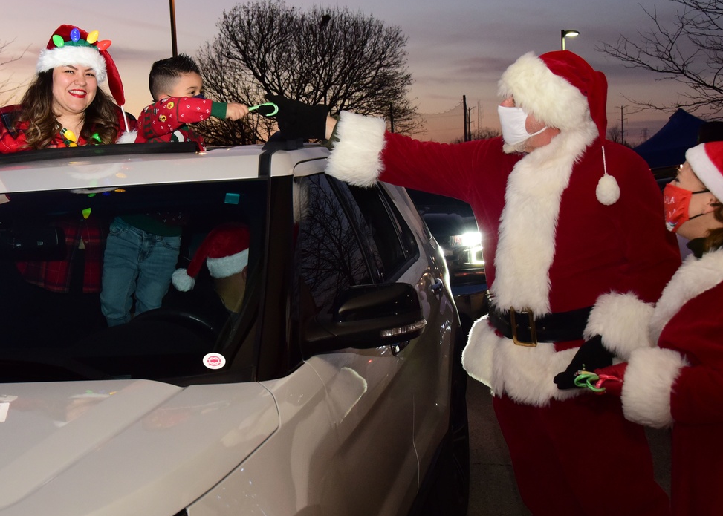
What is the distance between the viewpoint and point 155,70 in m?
3.98

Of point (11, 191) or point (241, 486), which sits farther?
point (11, 191)

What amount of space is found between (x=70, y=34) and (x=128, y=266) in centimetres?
167

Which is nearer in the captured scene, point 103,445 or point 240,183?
point 103,445

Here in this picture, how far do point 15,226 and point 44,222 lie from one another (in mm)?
118

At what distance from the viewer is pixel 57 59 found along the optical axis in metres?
3.42

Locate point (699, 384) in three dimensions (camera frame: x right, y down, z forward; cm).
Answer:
(86, 32, 199)

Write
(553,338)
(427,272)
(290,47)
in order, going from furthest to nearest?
(290,47) → (427,272) → (553,338)

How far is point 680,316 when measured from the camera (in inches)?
83.0

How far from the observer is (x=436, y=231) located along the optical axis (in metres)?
6.44

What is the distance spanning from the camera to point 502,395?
2814mm

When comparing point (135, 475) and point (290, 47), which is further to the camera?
point (290, 47)

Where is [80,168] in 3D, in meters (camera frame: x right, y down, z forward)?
(-0.85, -0.27, 2.38)

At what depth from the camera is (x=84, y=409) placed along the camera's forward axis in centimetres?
164

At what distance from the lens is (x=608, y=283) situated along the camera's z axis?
8.66 ft

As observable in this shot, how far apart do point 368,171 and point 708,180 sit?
44.2 inches

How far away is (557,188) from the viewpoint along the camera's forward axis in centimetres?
260

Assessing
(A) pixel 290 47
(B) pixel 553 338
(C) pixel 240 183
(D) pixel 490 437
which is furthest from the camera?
(A) pixel 290 47

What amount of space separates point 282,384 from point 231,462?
0.31 metres

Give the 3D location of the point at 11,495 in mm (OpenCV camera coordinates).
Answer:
(-599, 407, 1336)

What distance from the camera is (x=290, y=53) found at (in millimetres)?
35430

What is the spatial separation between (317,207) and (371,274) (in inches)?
14.3

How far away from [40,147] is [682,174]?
2452 mm
